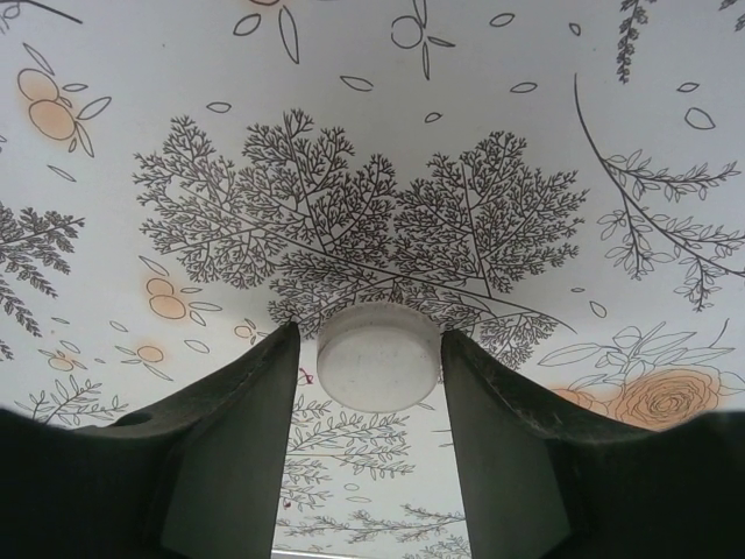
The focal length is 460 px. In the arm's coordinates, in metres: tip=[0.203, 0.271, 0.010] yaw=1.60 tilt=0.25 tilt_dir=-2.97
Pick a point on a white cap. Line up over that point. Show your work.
White cap: pixel (378, 348)
Where the gripper would land: (369, 336)
Error right in the image ≈ 0.003 m
Error up in the image ≈ 0.006 m (measured in the arm's xy plane; from this camera angle, the point appears below the landing spot)
Image right, in the arm's axes = (cos(yaw), sin(yaw)) = (cos(1.60), sin(1.60)) = (-0.029, 1.000)
Image up, in the arm's axes = (-sin(yaw), cos(yaw)) = (-1.000, -0.029)
Move = error right × image right + error up × image up = 0.003 × (-0.029, 1.000) + 0.006 × (-1.000, -0.029) = (-0.006, 0.003) m
New position = tip + move = (0.203, 0.271) + (-0.006, 0.003) = (0.197, 0.274) m
Length of the move = √((-0.006)² + 0.003²) = 0.007 m
Already lined up (within 0.02 m)? 0.007 < 0.02, so yes
